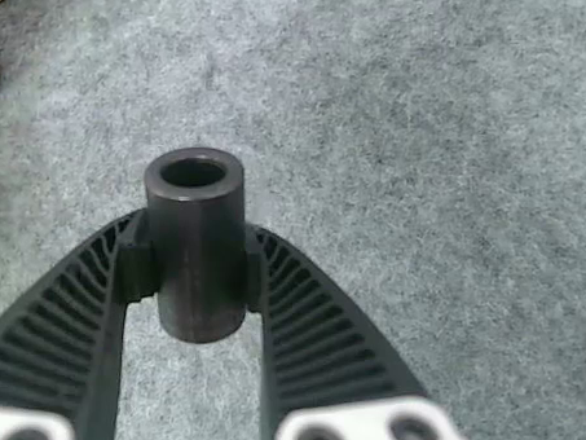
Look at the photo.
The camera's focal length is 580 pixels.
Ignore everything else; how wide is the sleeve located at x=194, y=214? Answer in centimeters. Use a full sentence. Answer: The width across the sleeve located at x=194, y=214 works out to 1.8 centimeters.
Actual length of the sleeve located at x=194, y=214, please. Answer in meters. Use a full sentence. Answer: In real life, the sleeve located at x=194, y=214 is about 0.041 meters long.
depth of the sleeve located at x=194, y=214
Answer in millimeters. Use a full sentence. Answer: In this image, the depth of the sleeve located at x=194, y=214 is roughly 110 millimeters.
